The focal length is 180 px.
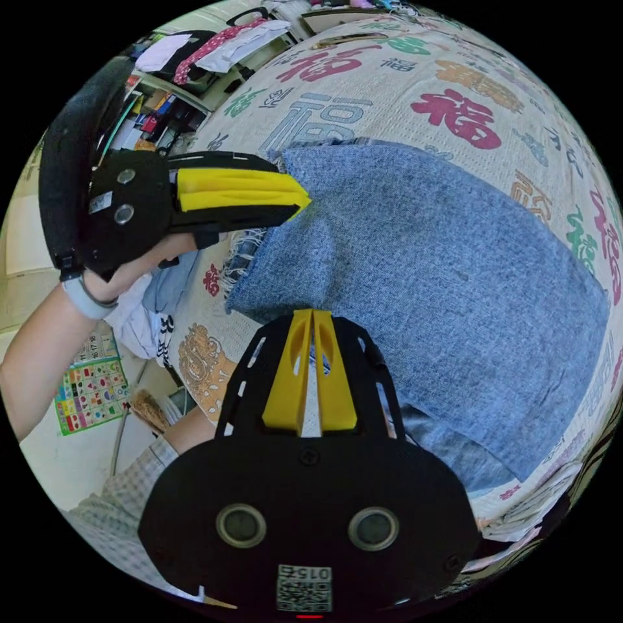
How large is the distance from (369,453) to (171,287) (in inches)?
13.95

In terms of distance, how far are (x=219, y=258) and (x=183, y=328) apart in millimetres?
176

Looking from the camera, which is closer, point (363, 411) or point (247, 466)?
point (247, 466)

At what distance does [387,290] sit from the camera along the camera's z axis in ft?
0.46

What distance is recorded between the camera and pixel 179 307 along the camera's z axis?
31.6 cm

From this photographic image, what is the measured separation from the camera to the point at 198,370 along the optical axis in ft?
1.01

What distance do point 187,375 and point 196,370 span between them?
0.04m

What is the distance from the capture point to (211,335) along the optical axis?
281 mm

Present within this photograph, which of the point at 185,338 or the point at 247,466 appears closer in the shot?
the point at 247,466

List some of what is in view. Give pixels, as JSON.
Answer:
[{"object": "printed bedspread", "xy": [402, 71]}, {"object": "blue jeans", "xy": [441, 273]}]

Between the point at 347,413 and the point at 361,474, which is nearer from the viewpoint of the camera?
the point at 361,474

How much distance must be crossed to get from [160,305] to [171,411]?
0.81 metres

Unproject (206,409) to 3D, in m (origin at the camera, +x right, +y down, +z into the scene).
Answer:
(-0.205, 0.183, 0.296)

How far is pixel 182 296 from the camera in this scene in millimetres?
305

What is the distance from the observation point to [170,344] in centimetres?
33.8

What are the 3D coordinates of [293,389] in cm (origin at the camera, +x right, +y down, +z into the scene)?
(-0.7, 3.0, 7.1)

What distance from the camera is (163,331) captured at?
321mm

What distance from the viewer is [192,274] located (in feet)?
0.92
